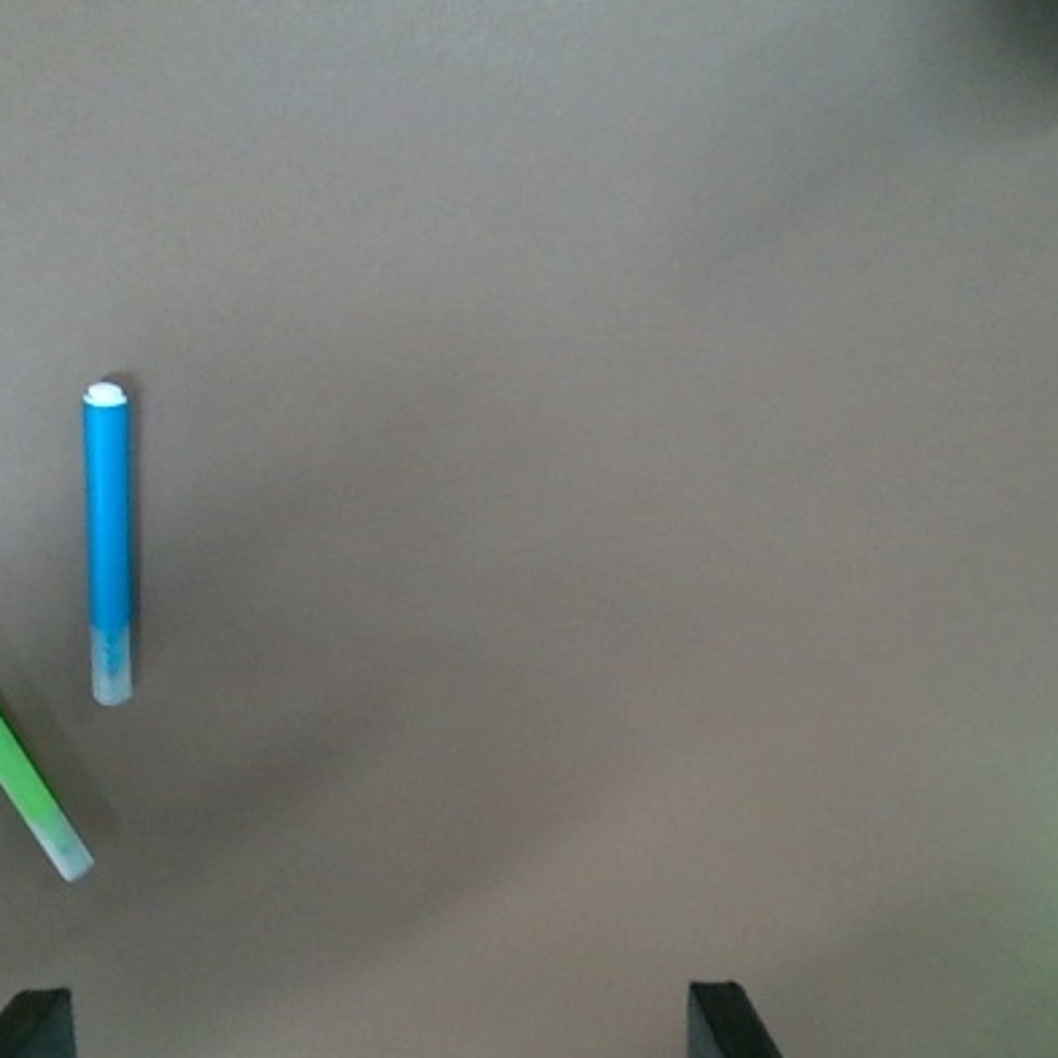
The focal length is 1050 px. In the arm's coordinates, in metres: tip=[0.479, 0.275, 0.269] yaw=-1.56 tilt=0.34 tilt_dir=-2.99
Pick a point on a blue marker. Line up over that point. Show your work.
Blue marker: at (106, 402)
Going straight down, the gripper lands at: (380, 473)
Offset right in the image ≈ -0.099 m
Offset up in the image ≈ 0.035 m
Image right, in the arm's axes = (cos(yaw), sin(yaw)) = (cos(-1.56), sin(-1.56)) = (0.011, -1.000)
Image up, in the arm's axes = (-sin(yaw), cos(yaw)) = (1.000, 0.011)
Move = offset right × image right + offset up × image up = -0.099 × (0.011, -1.000) + 0.035 × (1.000, 0.011) = (0.034, 0.099) m
Goal = tip + move = (0.479, 0.275) + (0.034, 0.099) = (0.513, 0.374) m
Length of the move = √(0.034² + 0.099²) = 0.105 m
Already lined up (within 0.02 m)? 0.105 ≥ 0.02, so no
